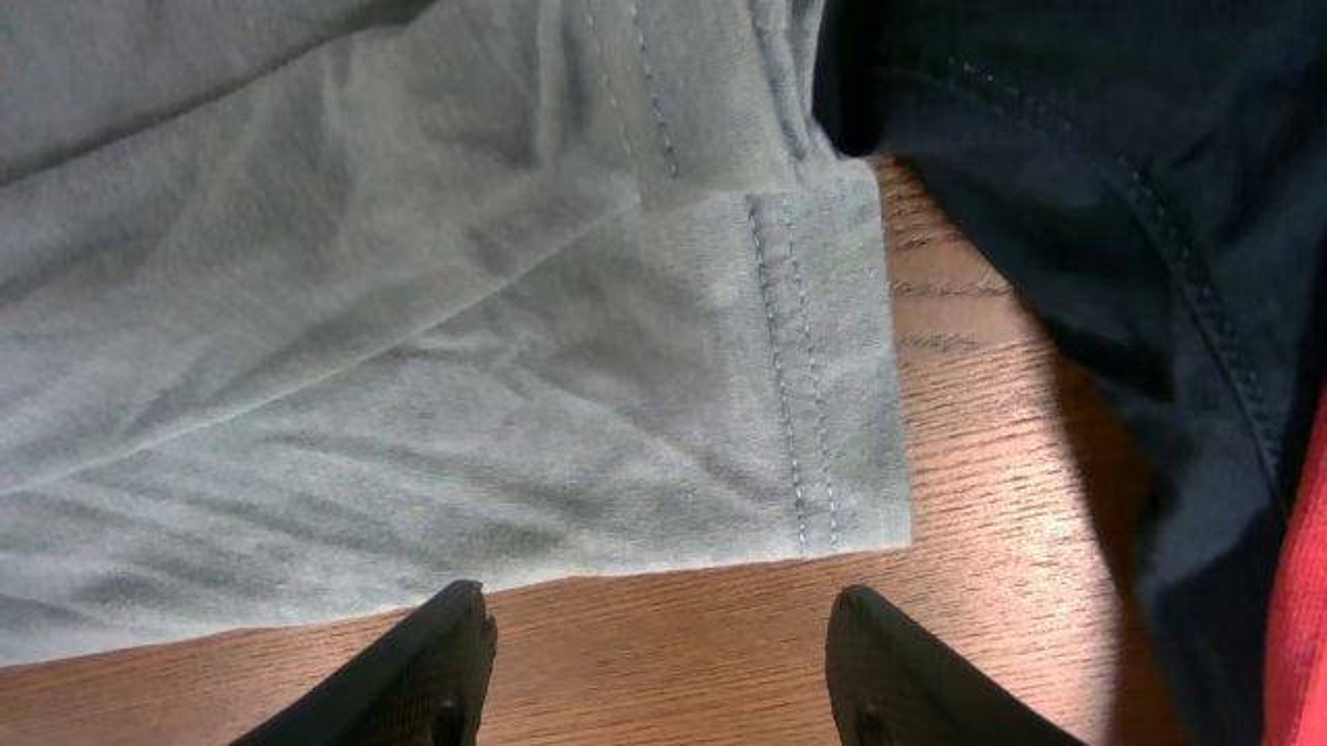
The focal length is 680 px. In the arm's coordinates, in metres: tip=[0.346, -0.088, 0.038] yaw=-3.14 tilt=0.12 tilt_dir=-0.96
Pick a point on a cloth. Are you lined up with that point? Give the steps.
Cloth: pixel (444, 309)
Going straight down, the gripper lands at: (673, 464)
Error right in the picture ≈ -0.045 m
Error up in the picture ≈ 0.031 m
Picture right, in the arm's axes = (cos(yaw), sin(yaw)) = (cos(-3.14), sin(-3.14)) = (-1.000, -0.002)
Picture up, in the arm's axes = (-sin(yaw), cos(yaw)) = (0.002, -1.000)
Move = error right * picture right + error up * picture up = -0.045 * (-1.000, -0.002) + 0.031 * (0.002, -1.000) = (0.045, -0.031) m
Goal = tip + move = (0.346, -0.088) + (0.045, -0.031) = (0.391, -0.119) m
Length of the move = sqrt(0.045^2 + (-0.031)^2) = 0.055 m
Lined up (within 0.02 m)? 0.055 >= 0.02, so no
